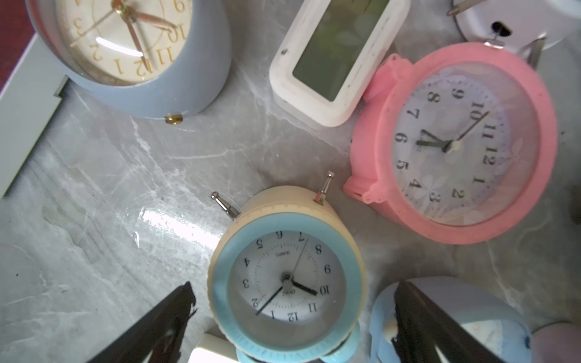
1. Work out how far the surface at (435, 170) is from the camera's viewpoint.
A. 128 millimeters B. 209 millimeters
A
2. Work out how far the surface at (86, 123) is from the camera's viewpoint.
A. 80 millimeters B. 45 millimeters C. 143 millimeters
C
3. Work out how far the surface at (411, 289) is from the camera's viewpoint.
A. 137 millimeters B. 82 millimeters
B
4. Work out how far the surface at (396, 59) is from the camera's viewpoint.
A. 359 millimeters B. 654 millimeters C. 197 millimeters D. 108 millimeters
D
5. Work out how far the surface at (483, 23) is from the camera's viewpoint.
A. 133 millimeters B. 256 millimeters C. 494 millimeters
A
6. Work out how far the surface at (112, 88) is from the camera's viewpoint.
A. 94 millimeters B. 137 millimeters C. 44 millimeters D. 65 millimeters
A
